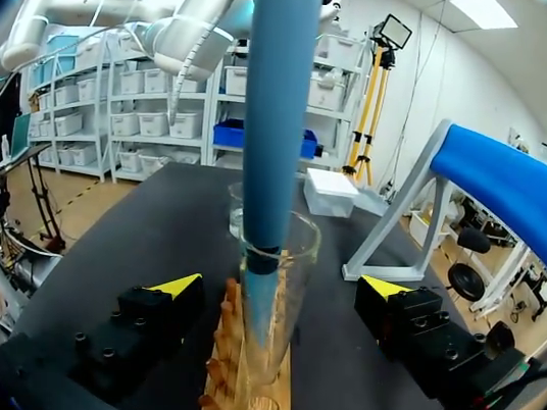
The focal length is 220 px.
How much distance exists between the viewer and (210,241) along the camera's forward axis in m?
0.35

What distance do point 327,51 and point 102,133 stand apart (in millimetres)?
2490

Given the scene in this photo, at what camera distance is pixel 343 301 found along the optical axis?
0.900ft

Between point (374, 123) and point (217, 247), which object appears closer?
point (217, 247)

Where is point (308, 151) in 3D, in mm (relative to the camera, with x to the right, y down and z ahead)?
(280, -429, 1671)

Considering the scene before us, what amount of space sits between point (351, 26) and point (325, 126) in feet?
4.00

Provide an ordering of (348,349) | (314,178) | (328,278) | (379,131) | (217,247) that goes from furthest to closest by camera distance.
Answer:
(379,131), (314,178), (217,247), (328,278), (348,349)

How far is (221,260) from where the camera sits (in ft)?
1.04

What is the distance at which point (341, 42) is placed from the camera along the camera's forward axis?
127.4 centimetres

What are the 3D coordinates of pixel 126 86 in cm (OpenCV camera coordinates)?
(-146.7, -115.7, 150.6)

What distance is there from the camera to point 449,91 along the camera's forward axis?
1749mm

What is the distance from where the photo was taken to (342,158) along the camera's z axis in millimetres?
1792

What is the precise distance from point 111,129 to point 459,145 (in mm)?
2534

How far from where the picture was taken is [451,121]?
18.7 centimetres

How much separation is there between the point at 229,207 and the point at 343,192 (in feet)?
0.82

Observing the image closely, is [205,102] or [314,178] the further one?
[205,102]

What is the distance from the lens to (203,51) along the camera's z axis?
217 millimetres

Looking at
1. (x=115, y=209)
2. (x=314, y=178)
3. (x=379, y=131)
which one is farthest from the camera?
(x=379, y=131)

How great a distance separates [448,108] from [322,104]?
1.94 metres

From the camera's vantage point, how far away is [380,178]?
2.36 metres

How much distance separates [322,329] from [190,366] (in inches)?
6.42

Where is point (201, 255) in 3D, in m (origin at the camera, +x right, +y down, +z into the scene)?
(-0.114, 0.079, 0.320)
